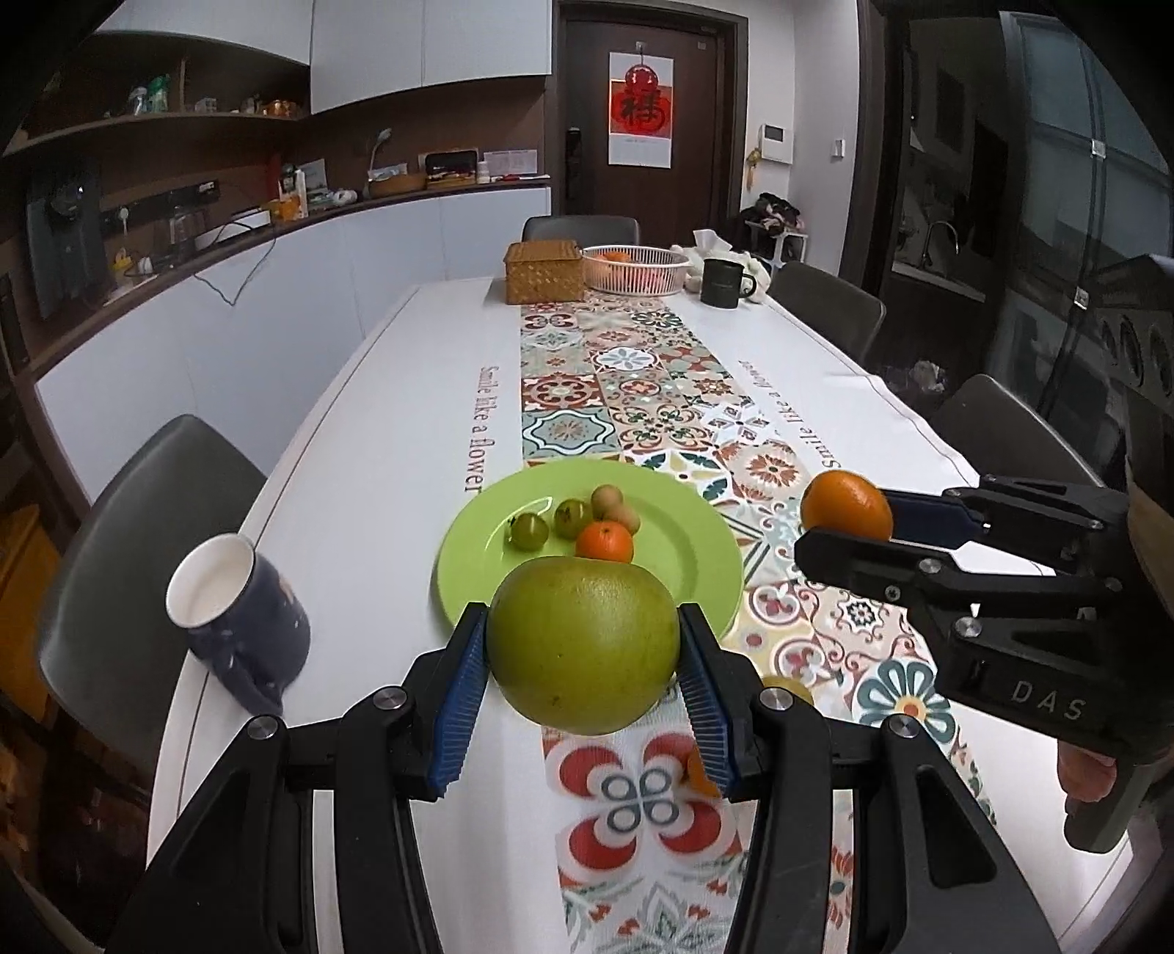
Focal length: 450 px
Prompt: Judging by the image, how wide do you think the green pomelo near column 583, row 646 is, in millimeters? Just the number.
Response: 46

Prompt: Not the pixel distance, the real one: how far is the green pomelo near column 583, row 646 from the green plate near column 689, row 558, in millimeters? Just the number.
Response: 250

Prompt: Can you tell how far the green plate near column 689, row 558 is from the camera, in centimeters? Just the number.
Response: 32.7

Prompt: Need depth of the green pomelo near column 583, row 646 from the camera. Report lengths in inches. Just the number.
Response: 3.5

